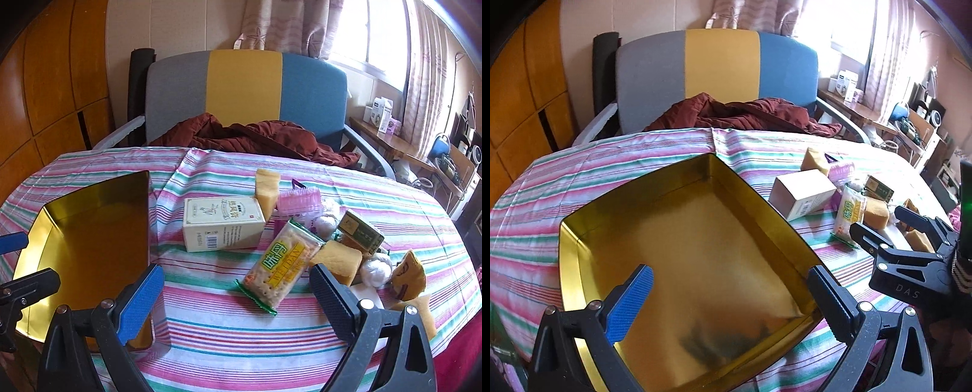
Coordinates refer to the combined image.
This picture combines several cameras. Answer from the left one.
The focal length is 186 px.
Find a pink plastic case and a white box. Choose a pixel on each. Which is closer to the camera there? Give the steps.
Pink plastic case: pixel (298, 199), depth ≈ 25.0 cm
White box: pixel (223, 223), depth ≈ 21.3 cm
Depths: 21.3 < 25.0
Closer: white box
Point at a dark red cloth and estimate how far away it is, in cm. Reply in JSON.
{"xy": [256, 139], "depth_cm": 53.0}
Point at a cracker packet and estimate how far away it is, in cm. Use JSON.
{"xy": [280, 265], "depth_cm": 19.5}
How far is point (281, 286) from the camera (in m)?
0.184
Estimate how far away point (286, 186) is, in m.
0.360
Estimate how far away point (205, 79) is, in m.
0.766
